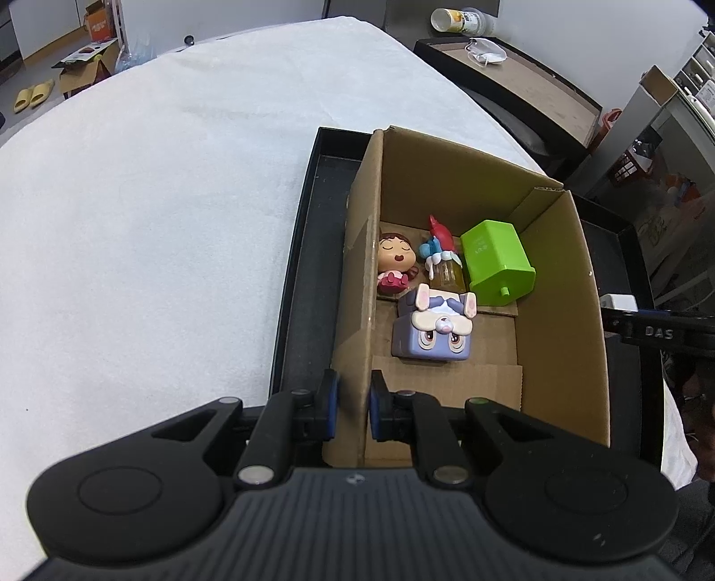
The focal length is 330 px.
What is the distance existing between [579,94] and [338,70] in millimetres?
652

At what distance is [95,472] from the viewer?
1.91 inches

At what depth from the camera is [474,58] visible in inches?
21.15

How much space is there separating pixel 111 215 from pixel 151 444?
0.27 meters

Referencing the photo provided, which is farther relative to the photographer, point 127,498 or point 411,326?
point 411,326

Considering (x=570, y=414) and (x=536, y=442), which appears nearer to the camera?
(x=536, y=442)

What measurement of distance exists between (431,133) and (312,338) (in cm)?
27.3

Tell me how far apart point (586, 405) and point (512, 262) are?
109mm

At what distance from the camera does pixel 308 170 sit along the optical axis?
25.2 cm

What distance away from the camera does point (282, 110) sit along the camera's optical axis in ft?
1.04

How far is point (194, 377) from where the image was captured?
20.3cm

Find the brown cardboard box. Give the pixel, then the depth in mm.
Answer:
(559,286), 205 mm

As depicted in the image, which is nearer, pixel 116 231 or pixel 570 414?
pixel 570 414

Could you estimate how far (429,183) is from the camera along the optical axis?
0.22 metres

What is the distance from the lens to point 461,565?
3.6 centimetres

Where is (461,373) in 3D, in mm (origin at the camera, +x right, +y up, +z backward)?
(75, -53, -224)

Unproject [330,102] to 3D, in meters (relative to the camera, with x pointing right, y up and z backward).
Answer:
(-0.028, 0.226, -0.337)

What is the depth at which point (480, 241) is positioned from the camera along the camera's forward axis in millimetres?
229
